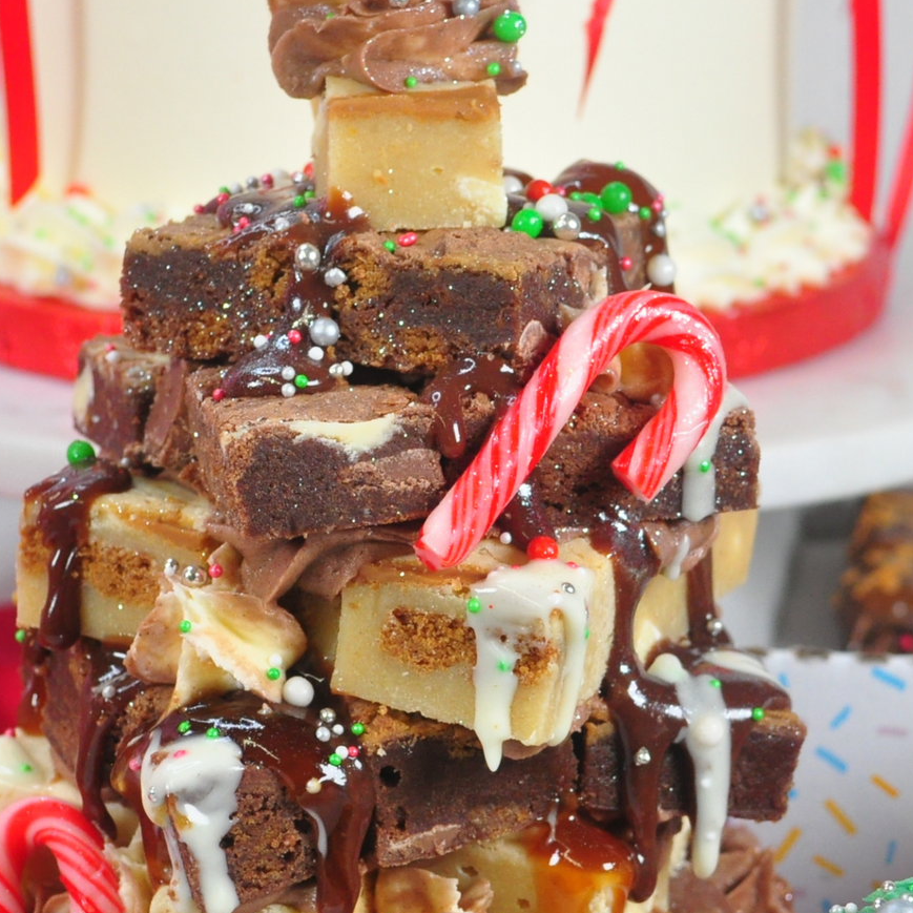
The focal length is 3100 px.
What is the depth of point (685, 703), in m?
0.51
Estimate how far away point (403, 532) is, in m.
0.48
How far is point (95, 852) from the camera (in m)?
0.52
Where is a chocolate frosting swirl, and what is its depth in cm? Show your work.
Pixel: (391, 6)
Opposite edges: (270, 6), (516, 9)
Size in the image = √((516 - 270)² + (9 - 6)²) = 246 px
True size ≈ 3.9 cm
Distance = focal length · true size / size in the image = 3100 · 3.9 / 246 = 49.1 cm
